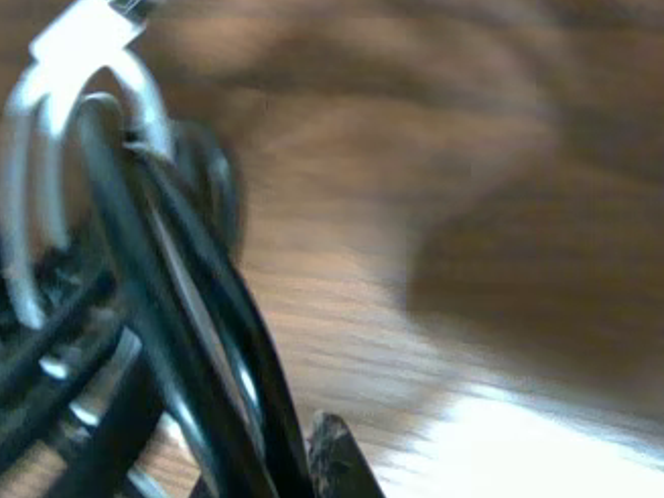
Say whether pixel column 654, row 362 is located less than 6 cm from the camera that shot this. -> Nope.
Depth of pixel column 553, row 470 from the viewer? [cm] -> 11.6 cm.
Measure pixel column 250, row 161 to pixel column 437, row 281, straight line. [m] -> 0.048 m.
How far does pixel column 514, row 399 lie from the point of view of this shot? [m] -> 0.118 m.
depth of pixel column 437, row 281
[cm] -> 12.3 cm.
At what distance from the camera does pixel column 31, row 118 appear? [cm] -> 17.6 cm.
